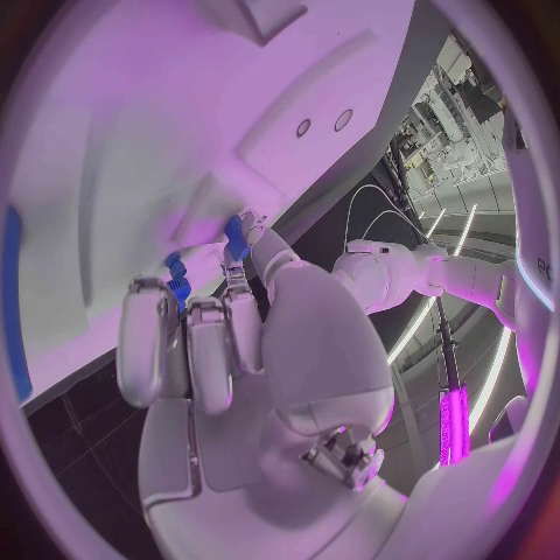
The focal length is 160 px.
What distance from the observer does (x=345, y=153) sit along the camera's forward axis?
19.2cm

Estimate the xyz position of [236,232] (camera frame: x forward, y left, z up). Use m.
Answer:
(0.121, 0.030, 0.030)

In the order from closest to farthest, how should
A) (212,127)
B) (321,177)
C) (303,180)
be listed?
1. (212,127)
2. (303,180)
3. (321,177)

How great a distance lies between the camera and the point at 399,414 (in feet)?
5.613

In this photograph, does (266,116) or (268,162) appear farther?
(268,162)

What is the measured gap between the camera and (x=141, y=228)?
2.72 inches

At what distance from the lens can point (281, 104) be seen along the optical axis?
6.7 cm

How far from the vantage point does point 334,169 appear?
22.3cm

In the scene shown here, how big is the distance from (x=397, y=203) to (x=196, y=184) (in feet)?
2.435

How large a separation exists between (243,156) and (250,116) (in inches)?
0.83

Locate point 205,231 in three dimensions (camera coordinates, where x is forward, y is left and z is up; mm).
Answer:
(117, 55, 31)

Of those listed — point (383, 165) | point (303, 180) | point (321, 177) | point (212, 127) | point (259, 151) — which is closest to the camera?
point (212, 127)

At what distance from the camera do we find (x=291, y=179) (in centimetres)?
14.8

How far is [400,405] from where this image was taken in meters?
1.596

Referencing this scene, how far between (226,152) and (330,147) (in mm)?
122

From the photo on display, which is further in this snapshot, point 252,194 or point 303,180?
point 303,180

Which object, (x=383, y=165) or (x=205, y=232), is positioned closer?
(x=205, y=232)

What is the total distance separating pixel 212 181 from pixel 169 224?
0.036m

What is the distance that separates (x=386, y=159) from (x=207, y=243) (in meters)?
0.733

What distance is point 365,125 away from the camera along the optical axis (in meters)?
0.144

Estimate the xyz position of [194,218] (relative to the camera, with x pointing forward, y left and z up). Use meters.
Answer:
(0.096, 0.055, 0.033)

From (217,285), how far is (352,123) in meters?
0.315

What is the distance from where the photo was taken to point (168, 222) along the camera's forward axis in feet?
0.279
